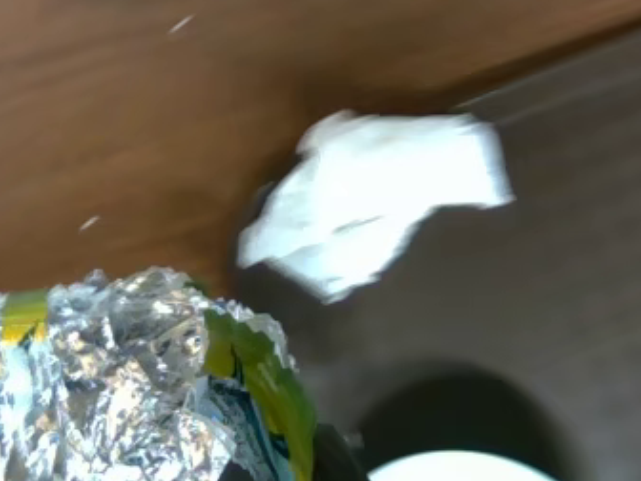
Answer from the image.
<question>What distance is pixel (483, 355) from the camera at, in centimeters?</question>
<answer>28.6 centimeters.</answer>
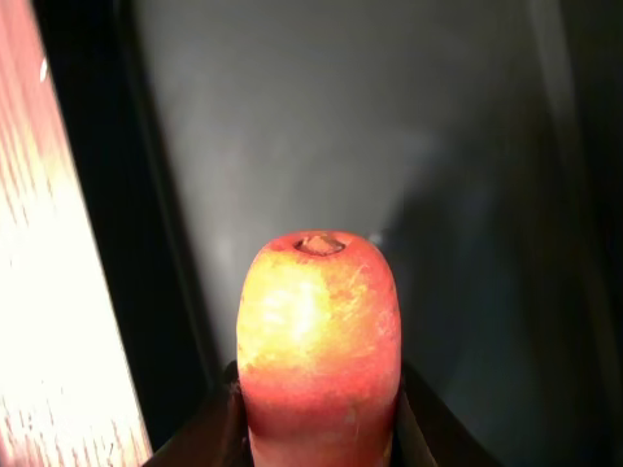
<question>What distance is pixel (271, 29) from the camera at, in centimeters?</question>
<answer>15.8 centimeters.</answer>
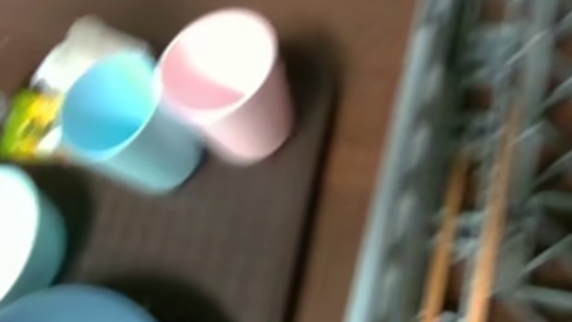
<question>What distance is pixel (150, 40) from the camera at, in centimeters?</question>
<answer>48.5 centimeters.</answer>
